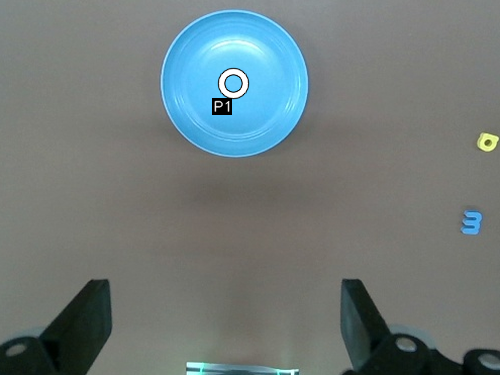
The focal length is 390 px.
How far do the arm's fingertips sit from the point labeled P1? The straight-line distance between the gripper tips and the point labeled P1 is 40.5 cm.
